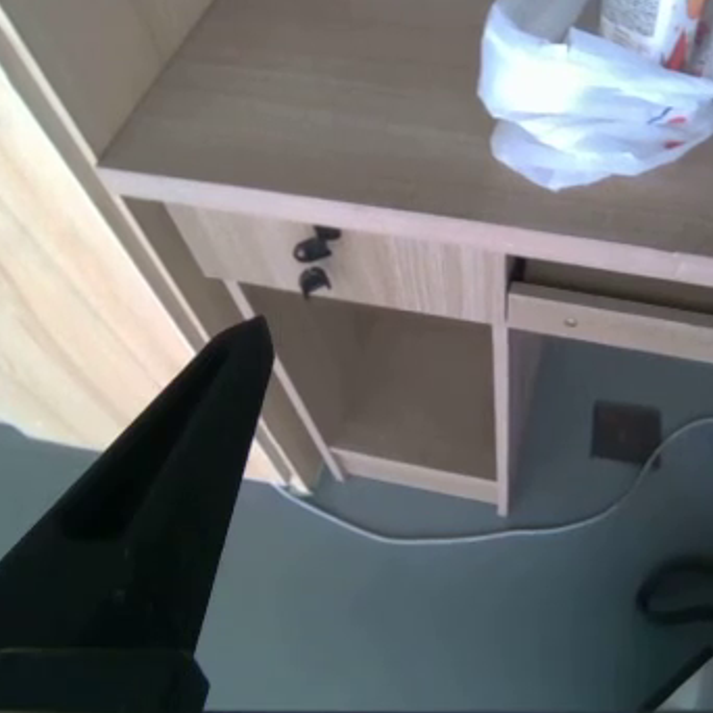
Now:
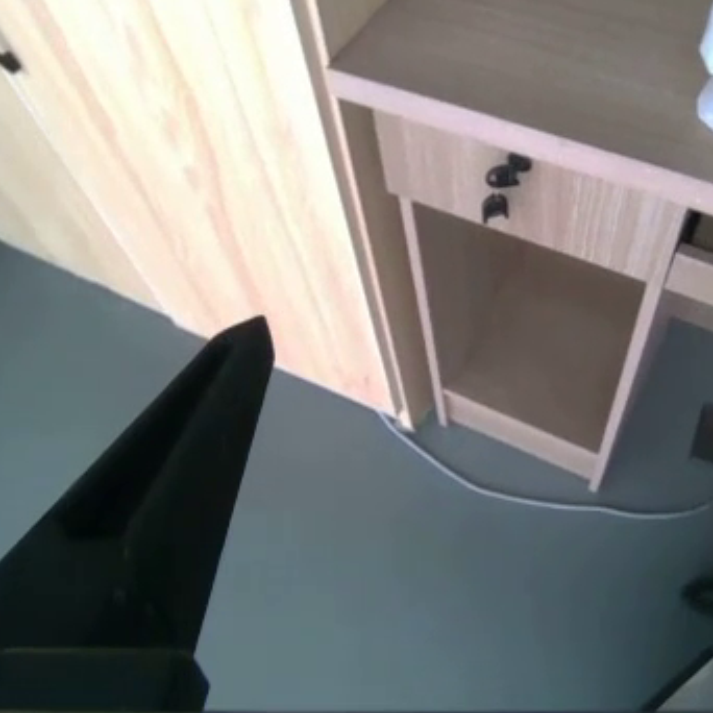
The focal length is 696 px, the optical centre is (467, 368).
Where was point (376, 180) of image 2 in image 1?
[190, 267]
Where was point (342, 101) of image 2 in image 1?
[128, 198]
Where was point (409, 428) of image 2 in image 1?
[305, 492]
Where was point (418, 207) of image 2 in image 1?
[245, 286]
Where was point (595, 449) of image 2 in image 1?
[491, 476]
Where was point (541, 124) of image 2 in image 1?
[336, 193]
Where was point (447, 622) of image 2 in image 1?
[379, 687]
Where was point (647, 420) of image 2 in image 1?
[542, 430]
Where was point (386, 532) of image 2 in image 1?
[300, 607]
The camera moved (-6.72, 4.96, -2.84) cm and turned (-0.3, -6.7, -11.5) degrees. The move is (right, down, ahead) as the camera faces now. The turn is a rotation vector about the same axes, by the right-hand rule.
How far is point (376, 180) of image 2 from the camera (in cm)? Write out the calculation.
Match in image 1: (190, 267)
Lens distortion: small
Without the rotation = (190, 267) rotated by (0.3, 6.7, 11.5) degrees = (304, 224)
Parallax in x = 304 - 376 = -72 px
Pixels from centre = 304 - 467 = -163 px
Depth = (focal length · move right - pixels from centre · move ahead) / parallax = (696 · (-6.72) - (-163) · (-2.84)) / (-72) = (-4677.12 - 462.92) / (-72) = -5140.04 / (-72) = 71.4 cm
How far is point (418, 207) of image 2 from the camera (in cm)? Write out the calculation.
Match in image 1: (245, 286)
Lens distortion: small
Without the rotation = (245, 286) rotated by (0.3, 6.7, 11.5) degrees = (352, 251)
Parallax in x = 352 - 418 = -66 px
Pixels from centre = 352 - 467 = -115 px
Depth = (focal length · move right - pixels from centre · move ahead) / parallax = (696 · (-6.72) - (-115) · (-2.84)) / (-66) = (-4677.12 - 326.6) / (-66) = -5003.72 / (-66) = 75.8 cm
